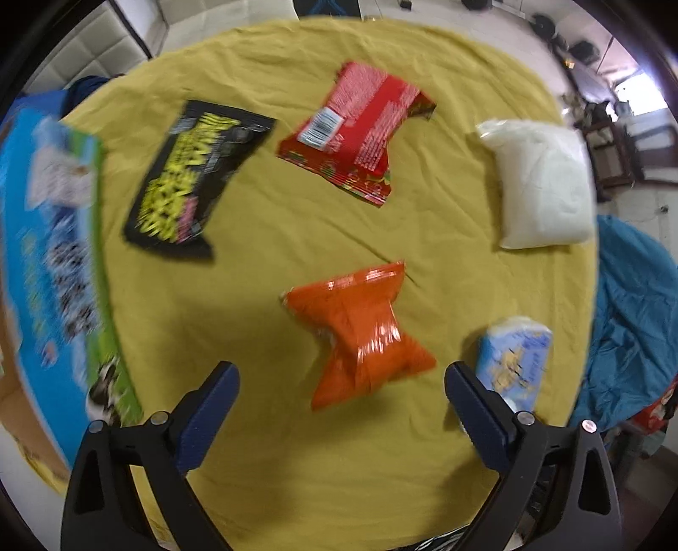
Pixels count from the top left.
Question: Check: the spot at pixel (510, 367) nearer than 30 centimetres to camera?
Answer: Yes.

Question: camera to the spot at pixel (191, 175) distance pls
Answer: 14.3 centimetres.

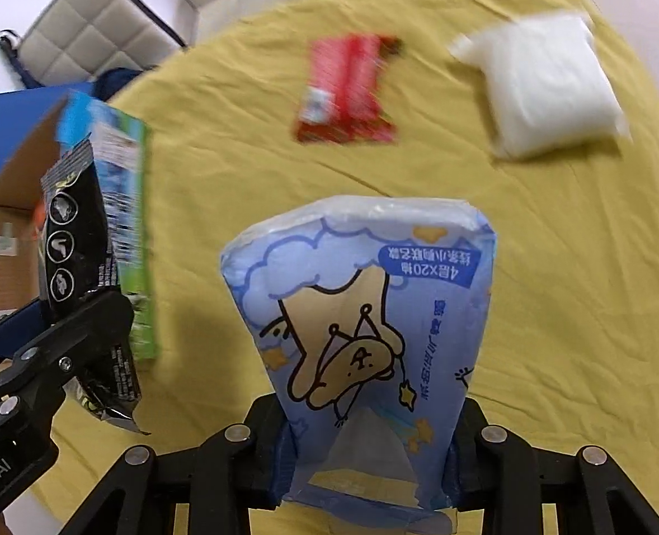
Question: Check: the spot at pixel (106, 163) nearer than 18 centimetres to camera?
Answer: No.

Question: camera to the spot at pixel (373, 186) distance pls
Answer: 24.8 centimetres.

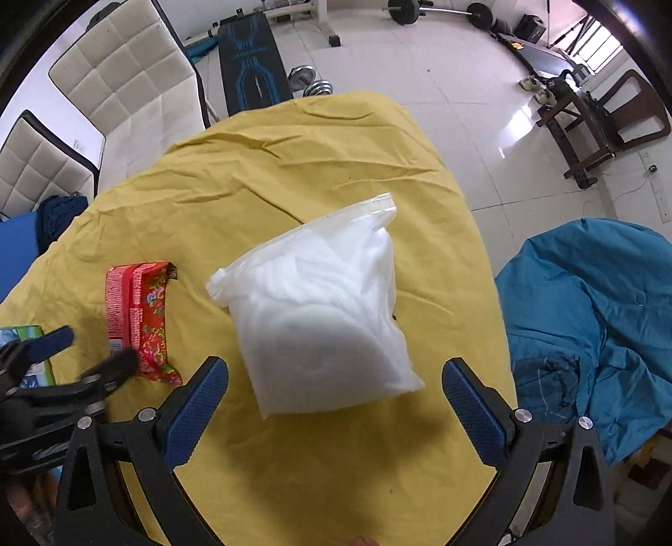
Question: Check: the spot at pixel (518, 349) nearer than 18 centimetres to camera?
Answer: No.

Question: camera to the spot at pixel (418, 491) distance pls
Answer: 16.1 centimetres.

